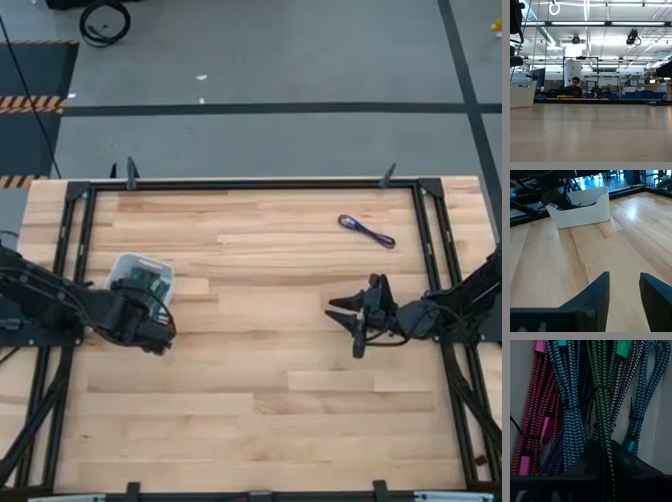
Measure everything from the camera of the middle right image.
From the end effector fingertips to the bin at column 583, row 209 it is 35.9 centimetres.
